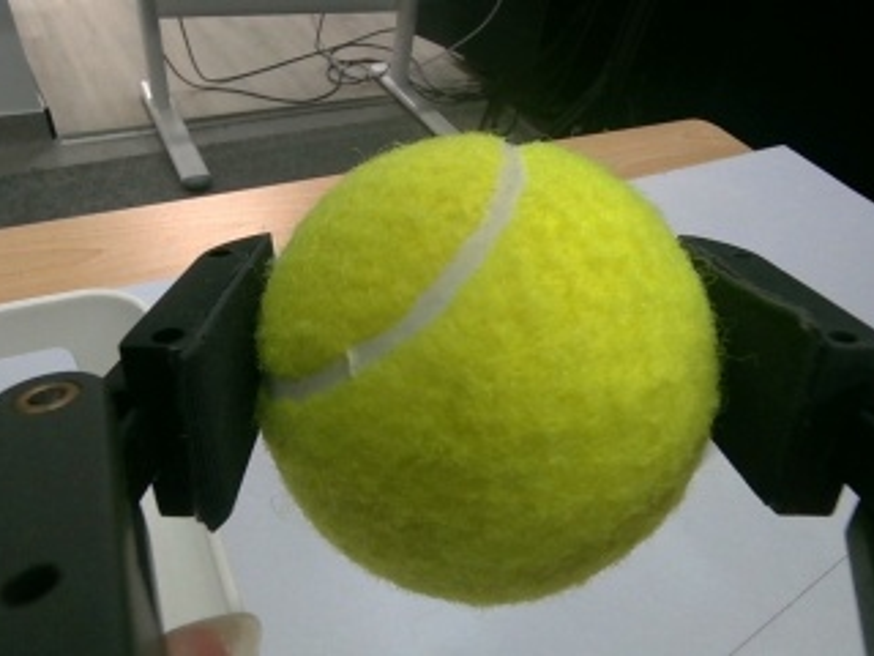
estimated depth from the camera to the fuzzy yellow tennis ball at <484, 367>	7.1 cm.
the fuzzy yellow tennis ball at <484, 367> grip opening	6.6 cm.
